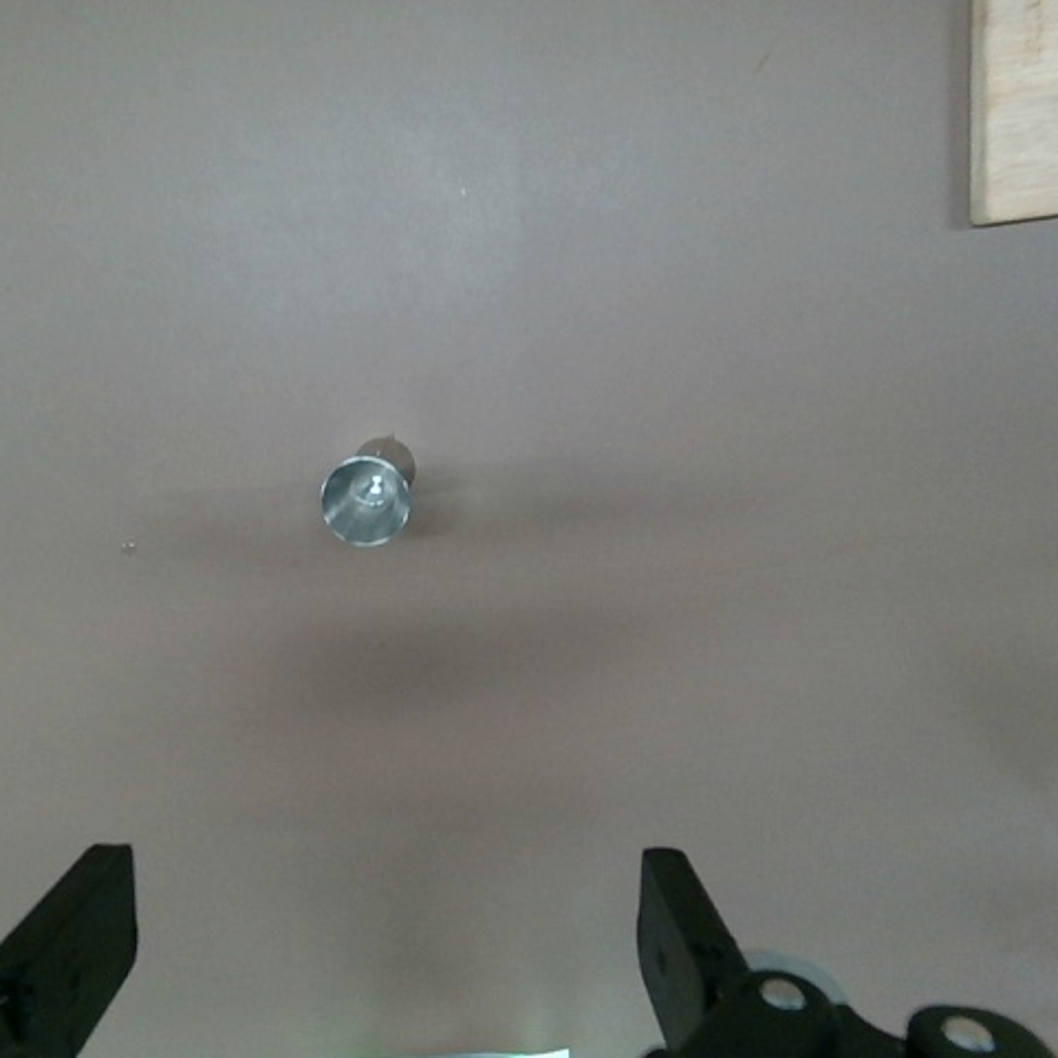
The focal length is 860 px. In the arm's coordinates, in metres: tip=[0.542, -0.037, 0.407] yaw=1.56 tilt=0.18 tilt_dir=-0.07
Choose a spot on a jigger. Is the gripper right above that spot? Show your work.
Jigger: pixel (369, 497)
Where the gripper would land: (436, 469)
Gap right in the image: about -0.034 m
Gap up in the image: about 0.005 m (measured in the arm's xy plane; from this camera angle, the point appears below the landing spot)
Image right, in the arm's axes = (cos(yaw), sin(yaw)) = (cos(1.56), sin(1.56)) = (0.011, 1.000)
Image up, in the arm's axes = (-sin(yaw), cos(yaw)) = (-1.000, 0.011)
Move = gap right * image right + gap up * image up = -0.034 * (0.011, 1.000) + 0.005 * (-1.000, 0.011) = (-0.005, -0.034) m
New position = tip + move = (0.542, -0.037) + (-0.005, -0.034) = (0.537, -0.071) m
Distance to move = sqrt((-0.005)^2 + (-0.034)^2) = 0.034 m
Lined up (within 0.02 m)? 0.034 >= 0.02, so no
